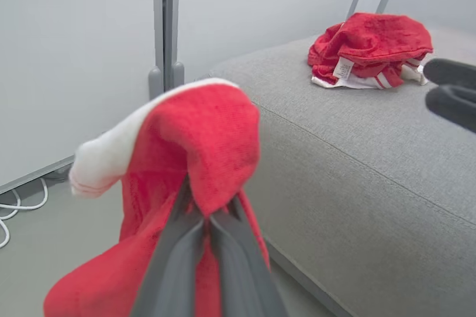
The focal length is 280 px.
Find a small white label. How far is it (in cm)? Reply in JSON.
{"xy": [342, 71], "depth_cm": 44.5}
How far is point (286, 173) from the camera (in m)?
0.419
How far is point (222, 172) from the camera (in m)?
0.080
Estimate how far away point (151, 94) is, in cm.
78.3
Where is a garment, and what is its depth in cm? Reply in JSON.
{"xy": [368, 52], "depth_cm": 40.8}
